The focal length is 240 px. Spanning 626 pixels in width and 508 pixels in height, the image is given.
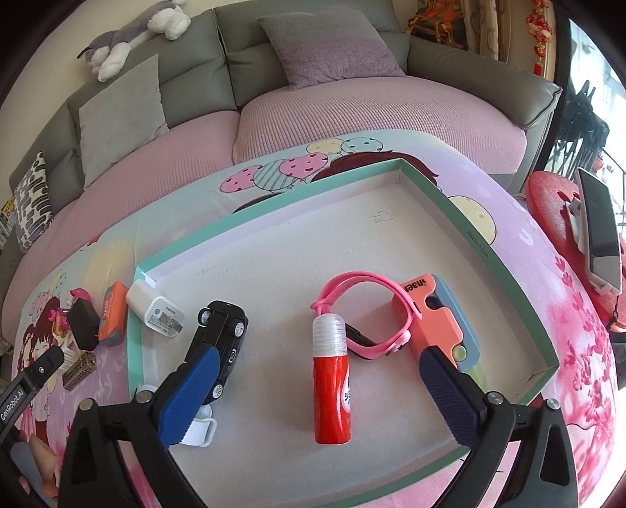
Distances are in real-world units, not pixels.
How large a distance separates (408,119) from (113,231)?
591 millimetres

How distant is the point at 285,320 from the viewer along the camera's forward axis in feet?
0.572

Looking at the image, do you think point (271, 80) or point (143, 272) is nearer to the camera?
point (143, 272)

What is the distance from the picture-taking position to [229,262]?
21.1 cm

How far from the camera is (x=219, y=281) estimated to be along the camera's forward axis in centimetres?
20.2

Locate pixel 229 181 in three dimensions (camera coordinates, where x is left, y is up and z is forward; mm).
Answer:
(121, 131, 298)

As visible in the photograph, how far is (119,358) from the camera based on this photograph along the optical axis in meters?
0.178

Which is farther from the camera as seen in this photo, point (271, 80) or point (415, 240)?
point (271, 80)

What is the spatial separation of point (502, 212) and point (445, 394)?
0.219 m

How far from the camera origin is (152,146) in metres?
0.516

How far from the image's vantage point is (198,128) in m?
0.537

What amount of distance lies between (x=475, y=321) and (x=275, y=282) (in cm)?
15.9

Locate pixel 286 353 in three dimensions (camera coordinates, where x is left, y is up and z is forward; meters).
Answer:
(0.021, -0.054, 0.161)

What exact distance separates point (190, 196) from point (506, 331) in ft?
1.300

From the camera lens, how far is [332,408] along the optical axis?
113mm

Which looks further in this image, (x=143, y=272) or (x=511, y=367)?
(x=143, y=272)

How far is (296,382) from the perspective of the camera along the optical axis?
5.90 inches

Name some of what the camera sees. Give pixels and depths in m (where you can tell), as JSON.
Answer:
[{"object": "red bottle", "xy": [331, 379], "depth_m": 0.119}, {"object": "stand", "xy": [598, 234]}, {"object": "teal-rimmed tray", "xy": [274, 219], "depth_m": 0.220}, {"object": "orange toy gun", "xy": [438, 316], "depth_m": 0.136}, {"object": "white clip", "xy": [202, 428], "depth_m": 0.126}, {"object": "plush dog", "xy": [134, 34]}]
